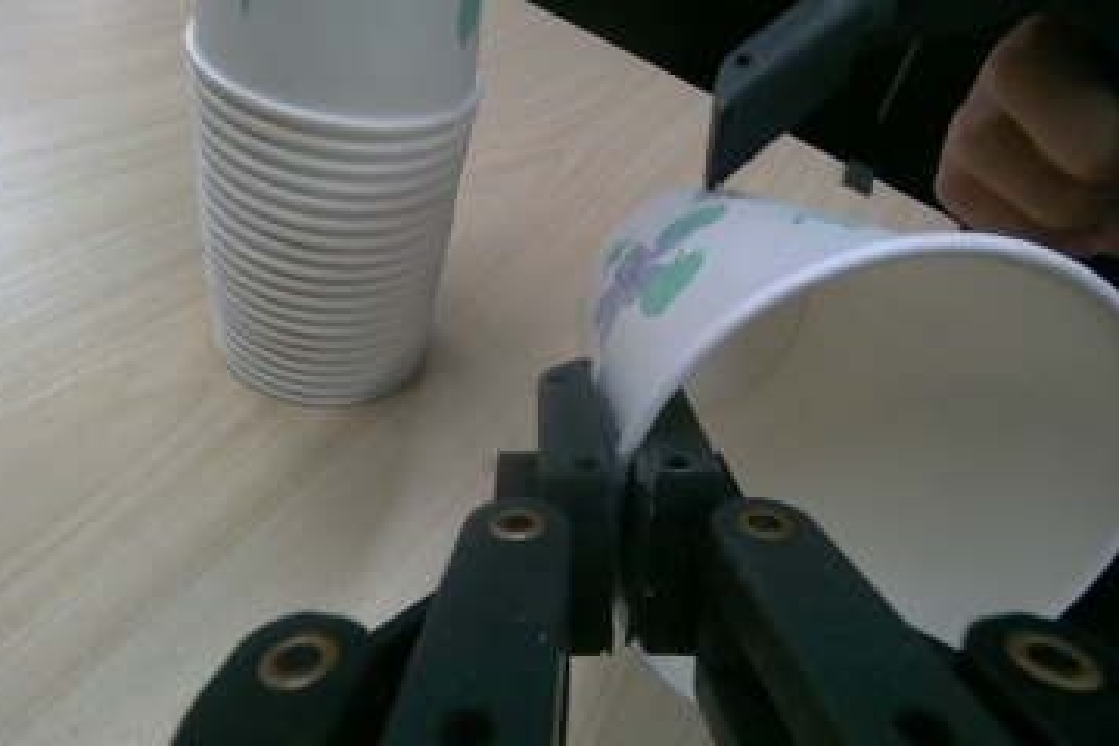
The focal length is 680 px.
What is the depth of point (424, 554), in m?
0.193
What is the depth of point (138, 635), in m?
0.160
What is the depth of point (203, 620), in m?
0.166
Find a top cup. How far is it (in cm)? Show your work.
Location: (343, 57)
Edge pixels: (206, 60), (474, 60)
Size in pixels = 474 - 206 = 268 px
True size ≈ 6.0 cm
Distance = focal length · true size / size in pixels = 680 · 6.0 / 268 = 15.2 cm
